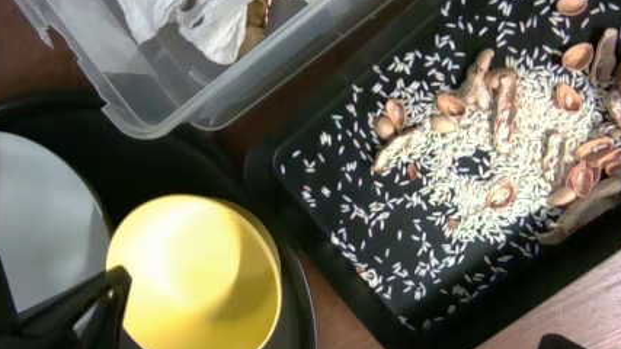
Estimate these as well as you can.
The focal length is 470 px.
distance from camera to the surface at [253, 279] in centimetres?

33.5 centimeters from the camera.

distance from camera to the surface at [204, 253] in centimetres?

34.4 centimeters from the camera.

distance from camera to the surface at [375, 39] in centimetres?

30.9 centimeters from the camera.

